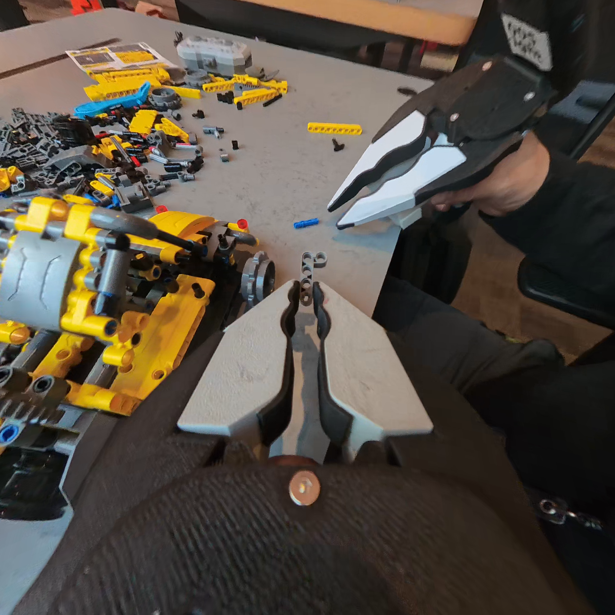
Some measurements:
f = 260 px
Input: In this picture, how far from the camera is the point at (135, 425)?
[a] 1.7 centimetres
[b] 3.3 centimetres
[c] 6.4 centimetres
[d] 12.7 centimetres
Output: c
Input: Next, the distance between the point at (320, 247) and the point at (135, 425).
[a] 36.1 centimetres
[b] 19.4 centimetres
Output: b
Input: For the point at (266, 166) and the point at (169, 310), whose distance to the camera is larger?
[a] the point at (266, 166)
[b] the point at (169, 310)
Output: a
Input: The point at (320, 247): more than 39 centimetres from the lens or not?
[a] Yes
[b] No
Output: b
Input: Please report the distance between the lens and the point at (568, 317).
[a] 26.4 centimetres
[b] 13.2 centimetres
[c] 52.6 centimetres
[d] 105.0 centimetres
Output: d
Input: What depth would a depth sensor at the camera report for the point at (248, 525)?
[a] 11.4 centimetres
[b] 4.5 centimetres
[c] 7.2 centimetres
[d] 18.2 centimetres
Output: b
